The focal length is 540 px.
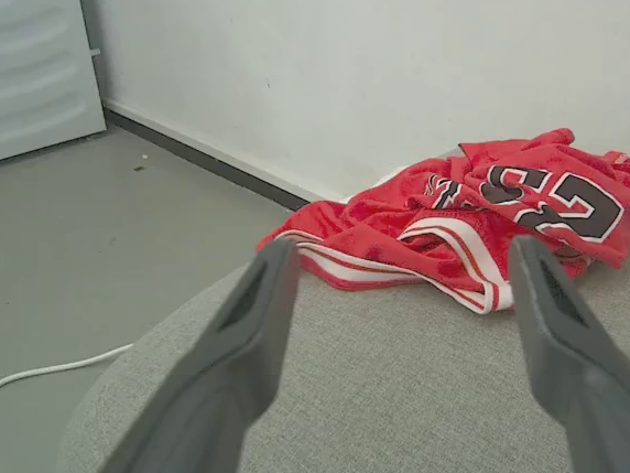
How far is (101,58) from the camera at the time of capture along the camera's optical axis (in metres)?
1.665

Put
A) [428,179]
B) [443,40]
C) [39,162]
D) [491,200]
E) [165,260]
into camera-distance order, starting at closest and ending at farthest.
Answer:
[491,200] → [428,179] → [443,40] → [165,260] → [39,162]

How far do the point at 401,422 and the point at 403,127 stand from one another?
2.317ft

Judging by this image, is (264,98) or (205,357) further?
(264,98)

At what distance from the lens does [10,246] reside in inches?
48.93

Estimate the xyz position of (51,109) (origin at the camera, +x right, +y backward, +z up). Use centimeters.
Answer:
(-69.5, -157.0, 34.2)

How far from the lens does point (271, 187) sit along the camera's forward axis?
1.297m

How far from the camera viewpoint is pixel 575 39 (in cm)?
62.9

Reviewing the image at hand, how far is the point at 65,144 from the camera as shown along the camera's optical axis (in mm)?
1689

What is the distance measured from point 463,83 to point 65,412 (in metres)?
0.723

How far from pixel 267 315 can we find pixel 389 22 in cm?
84.4

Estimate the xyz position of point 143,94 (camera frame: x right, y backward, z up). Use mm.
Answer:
(-460, -1559, 388)

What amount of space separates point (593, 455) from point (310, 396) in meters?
0.246

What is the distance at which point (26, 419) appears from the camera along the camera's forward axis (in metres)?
0.835

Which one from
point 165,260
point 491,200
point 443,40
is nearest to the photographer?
point 491,200

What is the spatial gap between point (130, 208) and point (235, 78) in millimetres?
387

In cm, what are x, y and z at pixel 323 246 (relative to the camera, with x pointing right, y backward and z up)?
(0.6, -37.7, -0.7)

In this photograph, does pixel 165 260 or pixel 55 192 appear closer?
pixel 165 260

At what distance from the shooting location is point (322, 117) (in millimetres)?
1065

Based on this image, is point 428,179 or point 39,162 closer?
point 428,179

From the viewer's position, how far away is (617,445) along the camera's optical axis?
0.207 ft

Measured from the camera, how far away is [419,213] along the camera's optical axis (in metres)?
0.380

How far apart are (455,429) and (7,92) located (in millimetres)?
1542
